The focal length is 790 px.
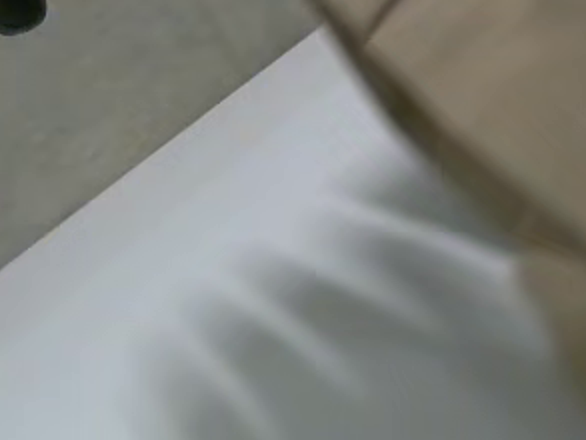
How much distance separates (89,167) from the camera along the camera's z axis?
1.816 ft

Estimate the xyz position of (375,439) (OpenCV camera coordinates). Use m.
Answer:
(0.028, 0.074, 0.266)

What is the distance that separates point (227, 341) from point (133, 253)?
0.127 m

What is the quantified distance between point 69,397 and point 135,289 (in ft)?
0.245

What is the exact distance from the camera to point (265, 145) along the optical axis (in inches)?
18.44

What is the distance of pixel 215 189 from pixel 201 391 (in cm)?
15.9

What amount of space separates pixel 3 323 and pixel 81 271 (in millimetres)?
52

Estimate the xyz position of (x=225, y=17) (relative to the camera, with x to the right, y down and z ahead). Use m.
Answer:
(-0.050, -0.149, 0.576)

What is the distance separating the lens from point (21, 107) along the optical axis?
531mm

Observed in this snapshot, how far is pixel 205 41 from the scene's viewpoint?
0.573 m

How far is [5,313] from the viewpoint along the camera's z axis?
467 millimetres

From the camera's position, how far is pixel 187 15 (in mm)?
565

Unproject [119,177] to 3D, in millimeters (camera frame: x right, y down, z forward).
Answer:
(-123, -31, 562)

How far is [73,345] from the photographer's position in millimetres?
394

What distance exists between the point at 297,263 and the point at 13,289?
22.3cm

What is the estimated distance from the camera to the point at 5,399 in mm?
381

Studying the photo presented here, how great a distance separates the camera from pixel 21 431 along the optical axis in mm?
353

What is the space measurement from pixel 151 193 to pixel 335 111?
5.16 inches
